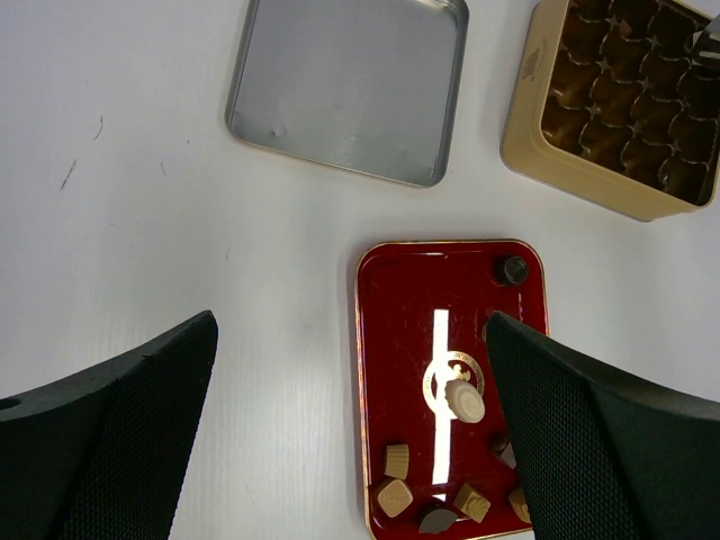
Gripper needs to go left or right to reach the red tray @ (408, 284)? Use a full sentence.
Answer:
Aligning the TCP with the red tray requires a shift to the right.
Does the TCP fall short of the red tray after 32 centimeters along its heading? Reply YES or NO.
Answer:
NO
